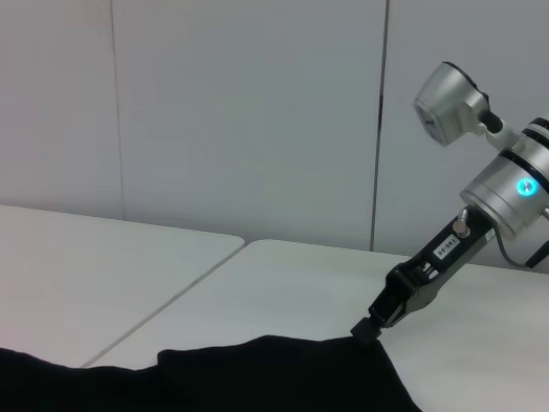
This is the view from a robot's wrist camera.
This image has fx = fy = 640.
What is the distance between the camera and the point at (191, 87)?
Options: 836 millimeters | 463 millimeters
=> 836 millimeters
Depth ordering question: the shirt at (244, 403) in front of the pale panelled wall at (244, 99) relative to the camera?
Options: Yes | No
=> Yes
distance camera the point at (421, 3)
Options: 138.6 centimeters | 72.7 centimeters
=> 72.7 centimeters
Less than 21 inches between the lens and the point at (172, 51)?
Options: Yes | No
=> No
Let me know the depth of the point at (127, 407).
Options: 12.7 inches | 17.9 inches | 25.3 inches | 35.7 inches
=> 17.9 inches
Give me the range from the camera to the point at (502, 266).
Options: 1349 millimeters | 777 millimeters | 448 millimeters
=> 777 millimeters
